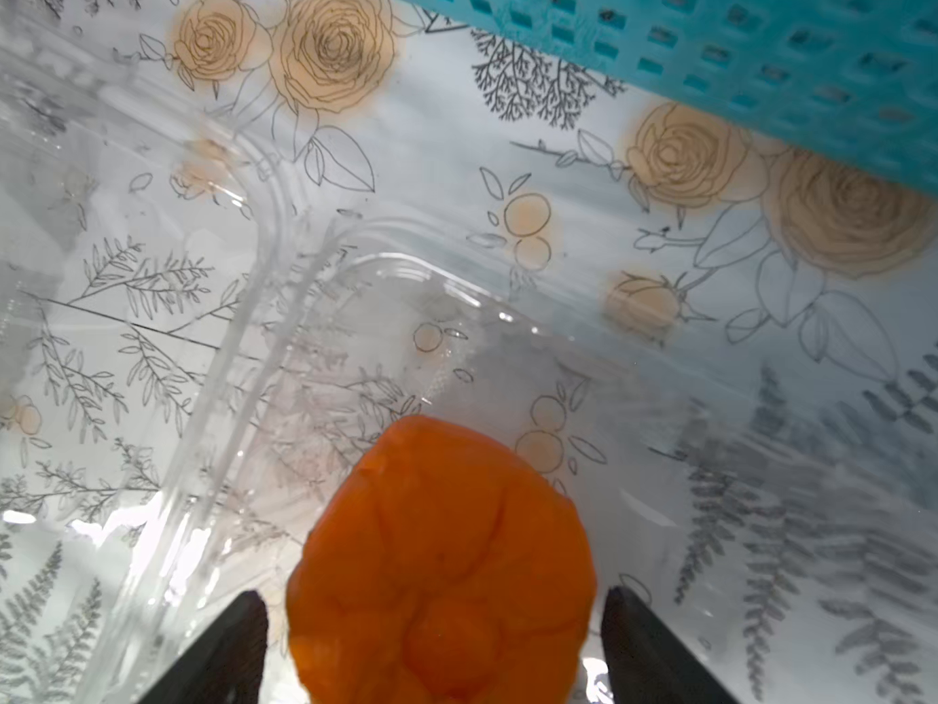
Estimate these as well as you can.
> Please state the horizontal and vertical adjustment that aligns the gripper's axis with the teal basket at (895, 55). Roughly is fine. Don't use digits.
three inches right, four inches up
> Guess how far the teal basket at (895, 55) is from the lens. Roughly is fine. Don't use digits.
three inches
